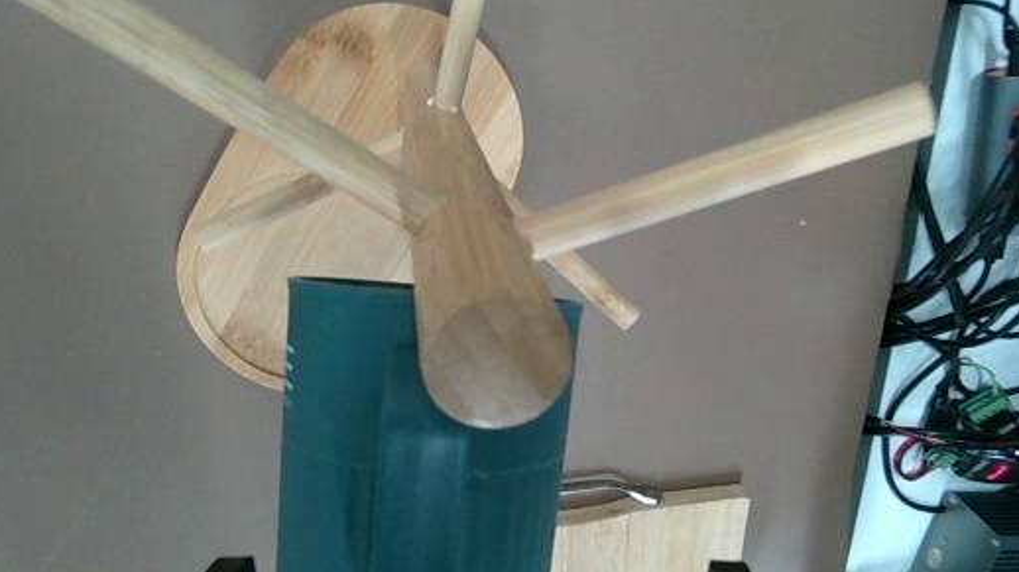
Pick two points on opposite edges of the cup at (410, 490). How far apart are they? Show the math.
Actual span ~ 6.7 cm
Edges: (282, 484), (557, 497)
Apparent span = sqrt((557 - 282)**2 + (497 - 484)**2) = 275 px
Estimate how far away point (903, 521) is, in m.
0.58
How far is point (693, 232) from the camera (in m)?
0.44
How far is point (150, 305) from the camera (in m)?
0.40
